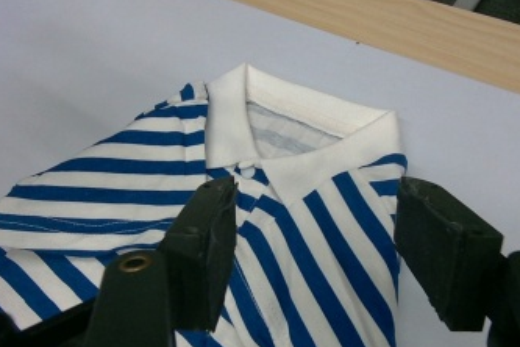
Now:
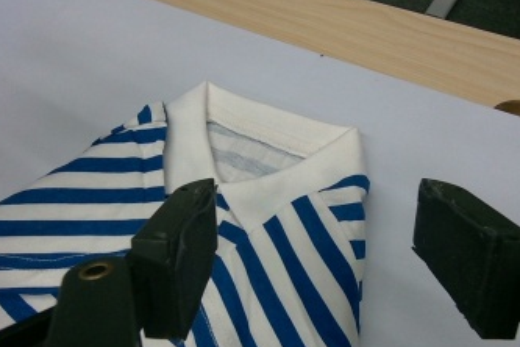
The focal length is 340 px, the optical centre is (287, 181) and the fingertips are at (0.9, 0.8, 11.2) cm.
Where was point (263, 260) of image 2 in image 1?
[303, 231]
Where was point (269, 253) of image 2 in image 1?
[309, 226]
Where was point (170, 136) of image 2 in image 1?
[211, 114]
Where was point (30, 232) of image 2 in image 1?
[78, 198]
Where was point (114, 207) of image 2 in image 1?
[157, 178]
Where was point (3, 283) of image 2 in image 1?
[52, 245]
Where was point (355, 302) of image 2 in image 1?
[395, 273]
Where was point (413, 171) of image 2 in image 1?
[449, 152]
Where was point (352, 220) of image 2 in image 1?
[392, 195]
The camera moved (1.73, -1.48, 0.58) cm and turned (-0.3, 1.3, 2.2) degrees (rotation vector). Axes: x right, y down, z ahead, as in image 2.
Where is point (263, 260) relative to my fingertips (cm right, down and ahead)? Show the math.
In image 1: (303, 231)
Lens distortion: small
With the camera's turn undone = (303, 231) rotated by (0.3, -1.3, -2.2) degrees = (297, 229)
Disparity in x = 297 − 263 = 34 px
Pixels from centre = 297 − 287 = 10 px
Depth = (focal length × move right − pixels from centre × move ahead) ÷ disparity = (340 × 1.73 − 10 × 0.58) ÷ 34 = (588.2 − 5.8) ÷ 34 = 582.4 ÷ 34 = 17.1 cm
Right of the camera = (x − centre x) × depth ÷ focal length = (263 − 287) × 17.1 ÷ 340 = -1.2 cm
Down from the camera = (y − centre y) × depth ÷ focal length = (260 − 181) × 17.1 ÷ 340 = 4.0 cm
Offset = (right, down, depth) − fingertips = (-1.2, 4.0, 17.1) − (0.9, 0.8, 11.2) = (-2.1, 3.2, 5.9) cm
Between the fingers? no
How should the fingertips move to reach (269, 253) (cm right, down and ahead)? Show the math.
In image 1: (309, 226)
Lens distortion: small
With the camera's turn undone = (309, 226) rotated by (0.3, -1.3, -2.2) degrees = (303, 223)
Disparity in x = 303 − 269 = 34 px
Pixels from centre = 303 − 287 = 16 px
Depth = (focal length × move right − pixels from centre × move ahead) ÷ disparity = (340 × 1.73 − 16 × 0.58) ÷ 34 = (588.2 − 9.28) ÷ 34 = 578.92 ÷ 34 = 17.0 cm
Right of the camera = (x − centre x) × depth ÷ focal length = (269 − 287) × 17.0 ÷ 340 = -0.9 cm
Down from the camera = (y − centre y) × depth ÷ focal length = (253 − 181) × 17.0 ÷ 340 = 3.6 cm
Offset = (right, down, depth) − fingertips = (-0.9, 3.6, 17.0) − (0.9, 0.8, 11.2) = (-1.8, 2.8, 5.8) cm
Between the fingers? no
